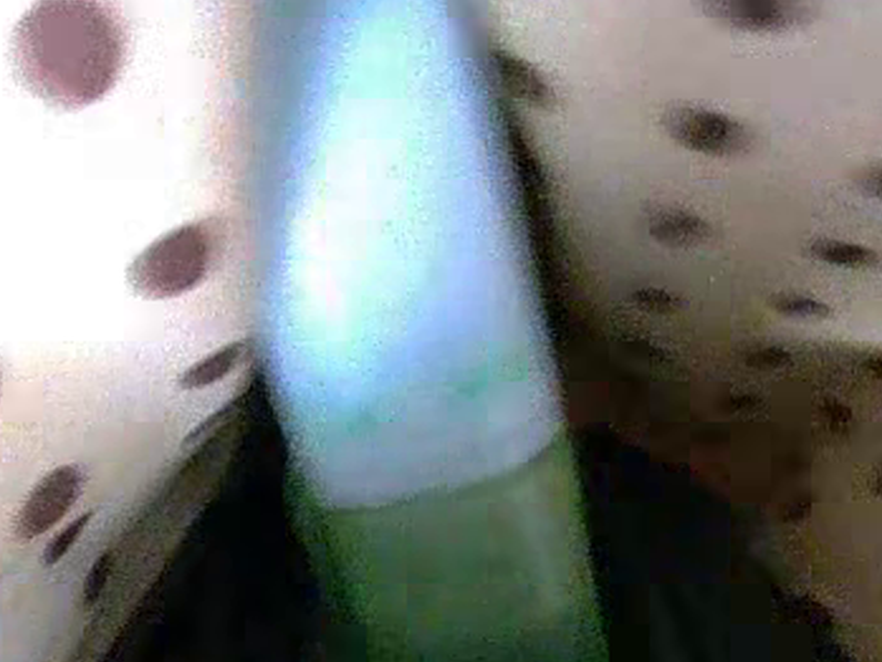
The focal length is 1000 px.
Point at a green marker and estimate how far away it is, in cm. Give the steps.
Position in the image: (446, 612)
Opposite edges: (270, 380), (548, 325)
Size in the image = √((548 − 270)² + (380 − 325)²) = 283 px
True size ≈ 1.7 cm
Depth = focal length × true size / size in the image = 1000 × 1.7 / 283 = 6.0 cm
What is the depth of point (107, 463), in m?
0.062
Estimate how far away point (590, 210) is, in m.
0.069
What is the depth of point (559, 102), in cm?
6.2
